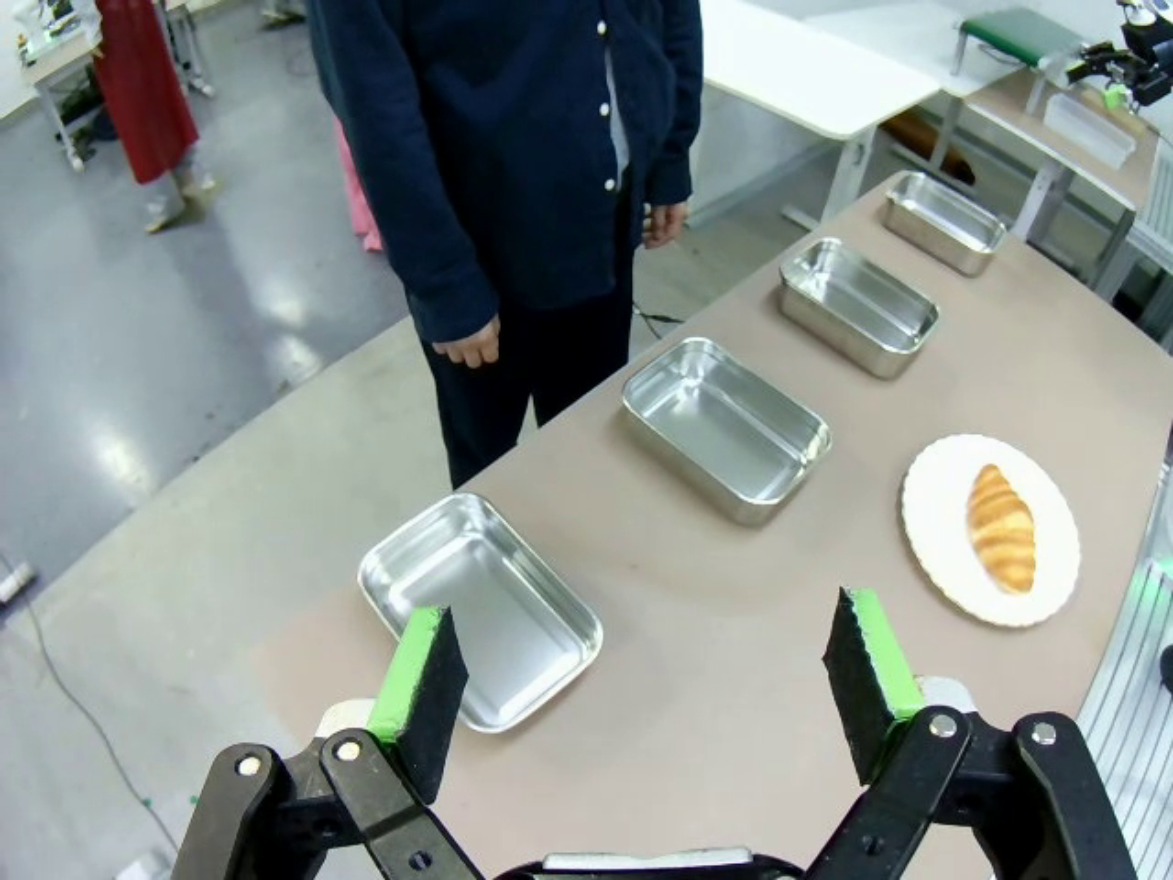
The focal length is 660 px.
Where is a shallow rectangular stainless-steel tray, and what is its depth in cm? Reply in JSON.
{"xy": [526, 633], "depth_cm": 55.3}
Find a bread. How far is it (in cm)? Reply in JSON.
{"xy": [999, 517], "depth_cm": 58.9}
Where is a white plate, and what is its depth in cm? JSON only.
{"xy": [935, 505], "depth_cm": 62.8}
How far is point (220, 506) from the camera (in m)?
1.630
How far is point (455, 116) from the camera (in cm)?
54.3
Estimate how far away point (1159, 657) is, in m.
0.645
